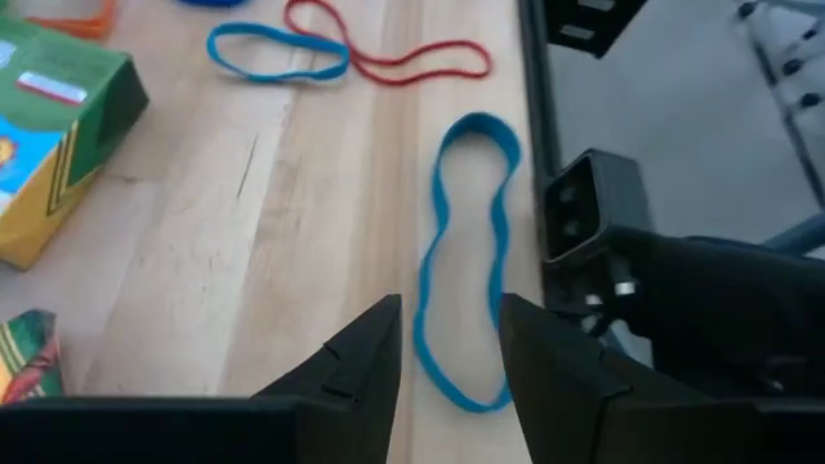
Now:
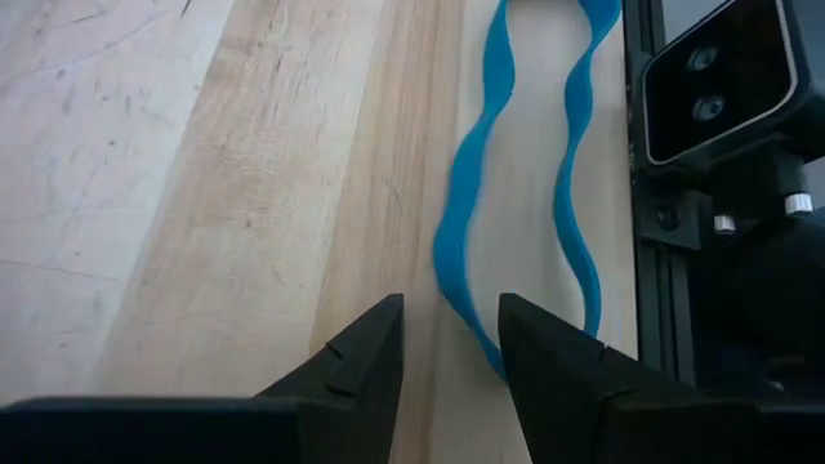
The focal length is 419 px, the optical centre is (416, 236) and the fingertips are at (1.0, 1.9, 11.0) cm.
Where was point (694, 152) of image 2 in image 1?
[569, 255]
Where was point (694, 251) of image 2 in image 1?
[584, 318]
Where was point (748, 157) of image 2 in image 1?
[597, 258]
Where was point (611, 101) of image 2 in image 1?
[526, 212]
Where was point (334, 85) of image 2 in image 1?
[335, 231]
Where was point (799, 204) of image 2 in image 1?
[623, 289]
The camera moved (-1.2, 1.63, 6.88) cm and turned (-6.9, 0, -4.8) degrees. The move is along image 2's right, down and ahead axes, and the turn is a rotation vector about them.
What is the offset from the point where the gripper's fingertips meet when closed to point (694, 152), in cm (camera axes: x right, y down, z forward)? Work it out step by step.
In image 1: (569, 255)
Lens distortion: small
Corrected for the turn = (569, 255) rotated by (6.9, 0, 4.8) degrees = (569, 217)
Parallax in x = 569 - 694 = -125 px
Pixels from centre = 569 - 416 = 153 px
Depth = (focal length · move right - pixels from centre · move ahead) / parallax = (419 · (-1.2) - 153 · 6.88) / (-125) = (-502.8 - 1052.64) / (-125) = -1555.44 / (-125) = 12.4 cm
Right of the camera = (x - centre x) · depth / focal length = (694 - 416) · 12.4 / 419 = 8.2 cm
Down from the camera = (y - centre y) · depth / focal length = (152 - 236) · 12.4 / 419 = -2.5 cm
From the fingertips = (right, down, depth) - fingertips = (8.2, -2.5, 12.4) - (1.0, 1.9, 11.0) = (7.2, -4.4, 1.4) cm
Is that point where the fingertips would close? no
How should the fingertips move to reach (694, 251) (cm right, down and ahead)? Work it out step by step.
In image 1: (584, 318)
Lens distortion: small
Corrected for the turn = (584, 318) rotated by (6.9, 0, 4.8) degrees = (576, 280)
Parallax in x = 576 - 694 = -118 px
Pixels from centre = 576 - 416 = 160 px
Depth = (focal length · move right - pixels from centre · move ahead) / parallax = (419 · (-1.2) - 160 · 6.88) / (-118) = (-502.8 - 1100.8) / (-118) = -1603.6 / (-118) = 13.6 cm
Right of the camera = (x - centre x) · depth / focal length = (694 - 416) · 13.6 / 419 = 9.0 cm
Down from the camera = (y - centre y) · depth / focal length = (251 - 236) · 13.6 / 419 = 0.5 cm
From the fingertips = (right, down, depth) - fingertips = (9.0, 0.5, 13.6) - (1.0, 1.9, 11.0) = (8.0, -1.4, 2.6) cm
Is that point where the fingertips would close? no
